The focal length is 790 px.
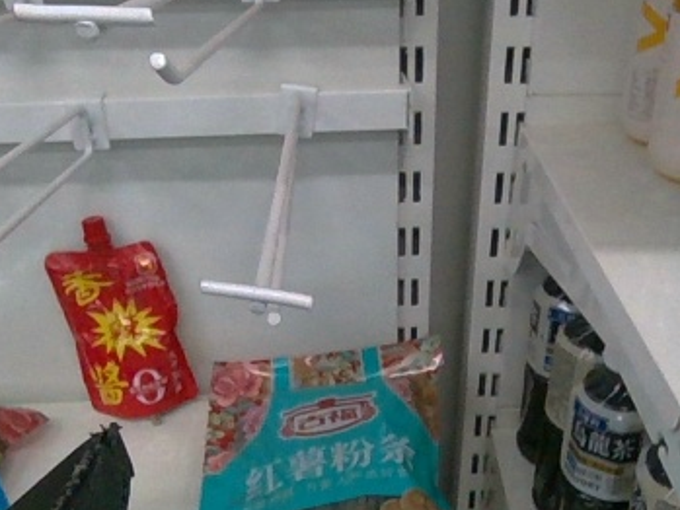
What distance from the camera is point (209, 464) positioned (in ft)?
1.969

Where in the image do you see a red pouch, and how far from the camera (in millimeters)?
(123, 320), 642 millimeters

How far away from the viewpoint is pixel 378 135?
600mm

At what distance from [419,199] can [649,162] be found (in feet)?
0.609

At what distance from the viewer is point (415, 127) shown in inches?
23.98

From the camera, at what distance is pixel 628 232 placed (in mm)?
432

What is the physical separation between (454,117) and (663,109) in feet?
0.575

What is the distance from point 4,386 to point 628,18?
586 mm

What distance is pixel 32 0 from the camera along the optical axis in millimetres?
519

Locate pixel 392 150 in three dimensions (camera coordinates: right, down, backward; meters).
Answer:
(0.041, -0.079, -0.608)

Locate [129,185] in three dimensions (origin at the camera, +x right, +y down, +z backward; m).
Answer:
(-0.159, -0.052, -0.605)

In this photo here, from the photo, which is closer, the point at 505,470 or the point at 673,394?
the point at 673,394

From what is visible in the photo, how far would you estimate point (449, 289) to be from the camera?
689 millimetres

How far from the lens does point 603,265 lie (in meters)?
0.398

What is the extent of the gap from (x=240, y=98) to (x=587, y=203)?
0.245m

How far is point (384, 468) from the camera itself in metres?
0.535

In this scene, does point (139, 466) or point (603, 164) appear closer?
point (603, 164)

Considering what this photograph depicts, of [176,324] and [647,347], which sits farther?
[176,324]
